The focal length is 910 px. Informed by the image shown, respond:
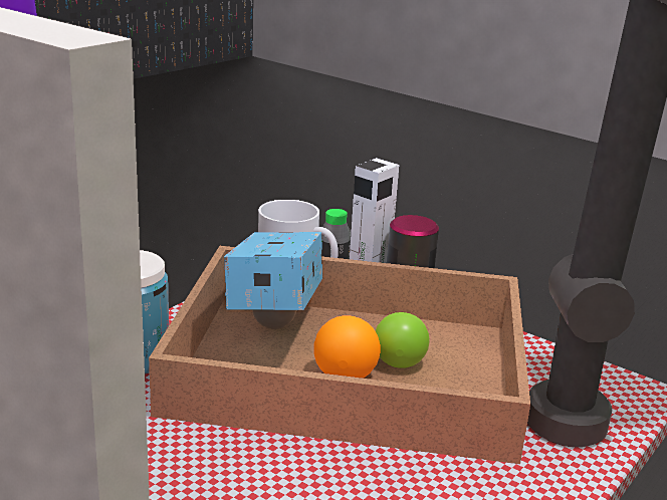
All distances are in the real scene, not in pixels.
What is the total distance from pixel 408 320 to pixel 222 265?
0.280m

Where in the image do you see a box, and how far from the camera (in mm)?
(373, 210), 1218 mm

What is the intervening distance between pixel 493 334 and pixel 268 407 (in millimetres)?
366

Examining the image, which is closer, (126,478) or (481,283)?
(126,478)

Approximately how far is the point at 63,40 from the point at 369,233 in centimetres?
101.1

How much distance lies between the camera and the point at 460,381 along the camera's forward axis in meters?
1.091

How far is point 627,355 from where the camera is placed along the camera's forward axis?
7.979 feet

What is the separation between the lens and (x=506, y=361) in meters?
1.105

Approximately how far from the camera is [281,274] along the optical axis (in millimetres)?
1027

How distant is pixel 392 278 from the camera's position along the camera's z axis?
120.9 cm

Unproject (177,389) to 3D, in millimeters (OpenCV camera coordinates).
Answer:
(-168, 149, 976)

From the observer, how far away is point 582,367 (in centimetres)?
96.3

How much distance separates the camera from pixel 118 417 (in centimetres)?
27.6

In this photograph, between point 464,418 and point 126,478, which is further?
point 464,418

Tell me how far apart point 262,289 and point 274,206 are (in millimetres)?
304

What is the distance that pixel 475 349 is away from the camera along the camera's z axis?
3.806 ft

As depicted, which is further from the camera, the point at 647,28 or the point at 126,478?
the point at 647,28

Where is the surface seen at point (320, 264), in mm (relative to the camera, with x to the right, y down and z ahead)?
(-16, 19, 1188)
